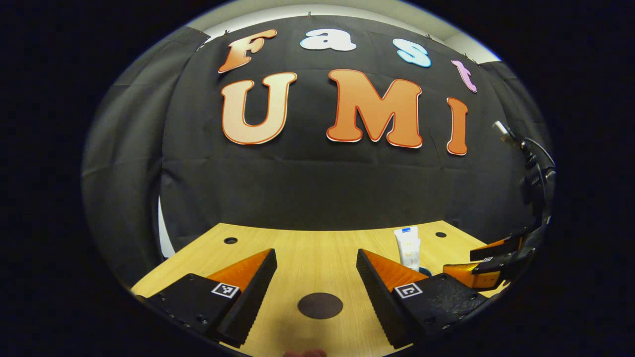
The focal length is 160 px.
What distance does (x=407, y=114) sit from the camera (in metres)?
0.512

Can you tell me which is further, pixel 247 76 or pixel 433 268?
pixel 247 76

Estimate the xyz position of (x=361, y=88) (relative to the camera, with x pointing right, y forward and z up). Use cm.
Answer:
(17.2, 48.9, 40.4)

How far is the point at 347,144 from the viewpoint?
55.7 centimetres

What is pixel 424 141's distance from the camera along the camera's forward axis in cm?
55.1

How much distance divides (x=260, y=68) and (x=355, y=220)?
84.8 centimetres

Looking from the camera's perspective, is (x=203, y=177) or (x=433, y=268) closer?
(x=433, y=268)

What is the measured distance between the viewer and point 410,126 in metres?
0.526

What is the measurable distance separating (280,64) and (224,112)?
0.327 metres

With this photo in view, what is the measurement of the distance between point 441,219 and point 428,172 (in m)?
0.345

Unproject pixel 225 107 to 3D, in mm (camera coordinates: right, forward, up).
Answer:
(-385, 522, 356)

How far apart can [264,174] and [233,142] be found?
196 millimetres

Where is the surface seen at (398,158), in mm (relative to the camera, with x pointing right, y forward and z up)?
(326, 571, 103)

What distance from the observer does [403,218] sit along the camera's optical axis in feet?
2.075

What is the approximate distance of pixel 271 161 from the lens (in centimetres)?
57.3

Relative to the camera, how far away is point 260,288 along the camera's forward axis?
9.1cm

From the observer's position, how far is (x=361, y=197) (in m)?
0.604

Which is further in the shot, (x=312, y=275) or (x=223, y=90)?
(x=223, y=90)

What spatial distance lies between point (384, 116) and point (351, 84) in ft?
0.620

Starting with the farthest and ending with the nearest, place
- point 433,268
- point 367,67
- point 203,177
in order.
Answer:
point 203,177, point 367,67, point 433,268

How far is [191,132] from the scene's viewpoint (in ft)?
1.708

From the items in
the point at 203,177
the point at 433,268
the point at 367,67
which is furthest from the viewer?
the point at 203,177

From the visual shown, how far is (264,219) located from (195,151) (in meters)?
0.468
